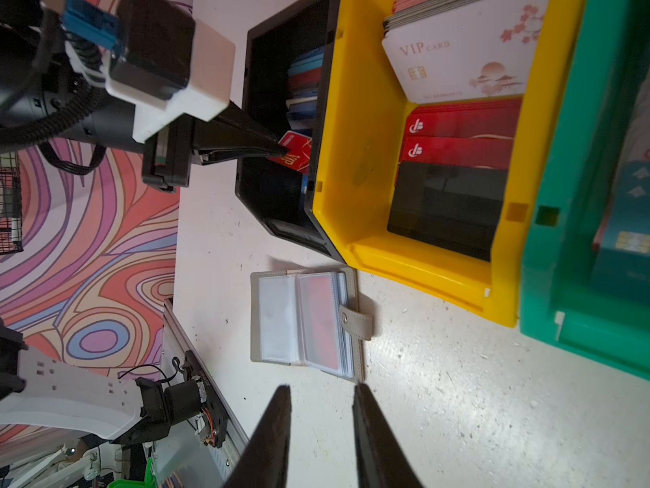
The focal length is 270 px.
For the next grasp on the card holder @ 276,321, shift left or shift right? left
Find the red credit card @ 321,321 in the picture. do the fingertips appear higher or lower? lower
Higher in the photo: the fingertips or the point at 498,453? the fingertips
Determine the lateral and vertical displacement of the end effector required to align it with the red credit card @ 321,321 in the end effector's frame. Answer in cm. 0.5 cm to the left / 11.1 cm down
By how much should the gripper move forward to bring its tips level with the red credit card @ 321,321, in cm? approximately 16.3 cm
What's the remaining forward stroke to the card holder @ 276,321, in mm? approximately 197 mm
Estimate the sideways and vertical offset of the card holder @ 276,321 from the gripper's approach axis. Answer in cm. 6.1 cm to the left / 14.2 cm down
